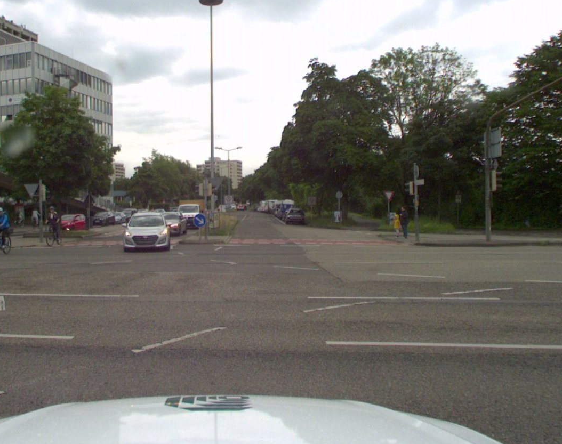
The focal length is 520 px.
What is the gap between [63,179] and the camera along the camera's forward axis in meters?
28.6

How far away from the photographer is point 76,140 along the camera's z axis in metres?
27.9

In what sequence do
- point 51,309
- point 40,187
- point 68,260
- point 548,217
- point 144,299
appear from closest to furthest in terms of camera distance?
point 51,309 < point 144,299 < point 68,260 < point 40,187 < point 548,217

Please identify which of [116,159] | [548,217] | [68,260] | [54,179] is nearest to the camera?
[68,260]

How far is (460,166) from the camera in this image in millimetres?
40110

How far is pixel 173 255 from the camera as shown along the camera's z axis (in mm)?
16954

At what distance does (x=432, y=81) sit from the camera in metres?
47.3

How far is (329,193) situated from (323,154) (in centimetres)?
984

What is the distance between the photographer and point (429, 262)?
1428 centimetres

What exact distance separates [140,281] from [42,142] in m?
21.7

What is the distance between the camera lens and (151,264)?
1362 centimetres

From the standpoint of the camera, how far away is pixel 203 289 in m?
9.11

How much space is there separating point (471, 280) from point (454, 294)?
192 cm

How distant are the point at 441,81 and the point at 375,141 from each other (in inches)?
263

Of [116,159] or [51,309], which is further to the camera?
[116,159]

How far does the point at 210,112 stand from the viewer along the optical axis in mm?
30546

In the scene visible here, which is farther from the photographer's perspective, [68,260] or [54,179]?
[54,179]

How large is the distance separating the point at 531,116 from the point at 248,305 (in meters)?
38.4

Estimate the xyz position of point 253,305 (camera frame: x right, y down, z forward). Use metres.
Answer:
(-0.48, 1.20, 7.64)

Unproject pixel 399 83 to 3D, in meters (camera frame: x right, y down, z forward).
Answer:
(9.08, -11.04, 43.43)

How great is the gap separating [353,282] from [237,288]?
2330 mm

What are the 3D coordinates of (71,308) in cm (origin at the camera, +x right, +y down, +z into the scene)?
(-309, 125, 721)

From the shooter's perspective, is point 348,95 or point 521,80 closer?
point 521,80
